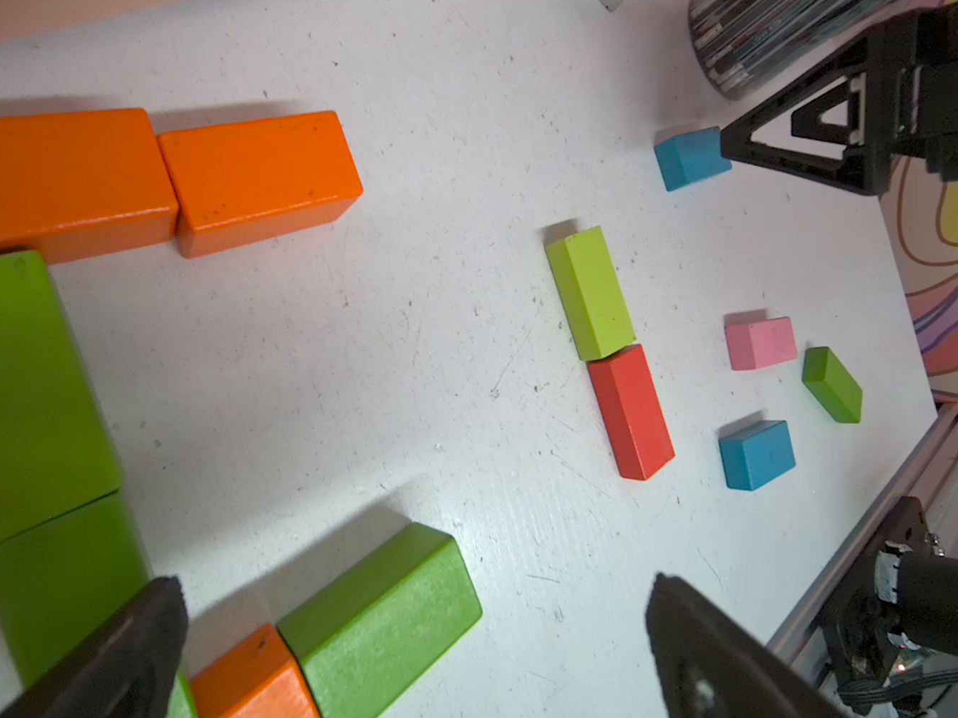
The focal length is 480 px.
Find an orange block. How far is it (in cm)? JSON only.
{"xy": [250, 706], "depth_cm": 12.6}
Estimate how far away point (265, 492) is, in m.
0.16
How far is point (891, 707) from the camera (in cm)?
35.4
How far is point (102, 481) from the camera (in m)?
0.12
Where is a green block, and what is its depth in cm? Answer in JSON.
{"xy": [381, 626], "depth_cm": 14.7}
